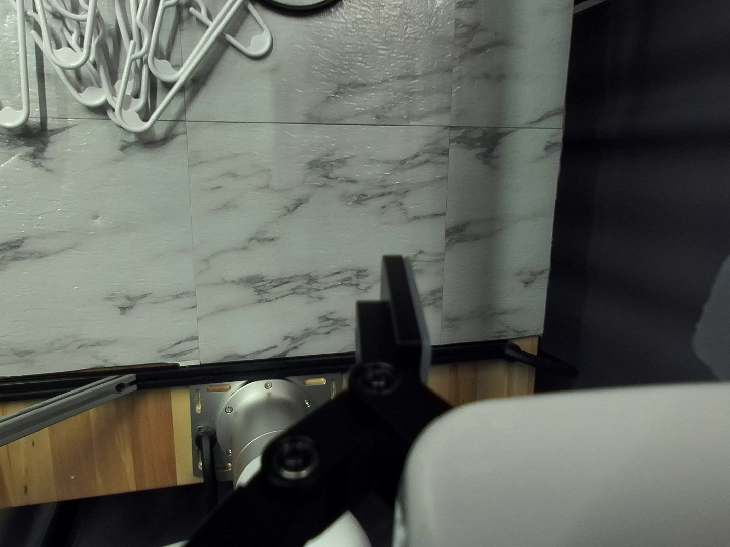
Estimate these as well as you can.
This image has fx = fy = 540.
At what distance from the camera does the spot at (277, 251) appear? Use cm.
62.9 centimeters
How far into the scene is the spot at (402, 177), counting from the camera? Use cm.
65.8 centimeters
Report the point-to-point distance between the spot at (585, 421) and the spot at (402, 177). Use cm.
60.0 centimeters
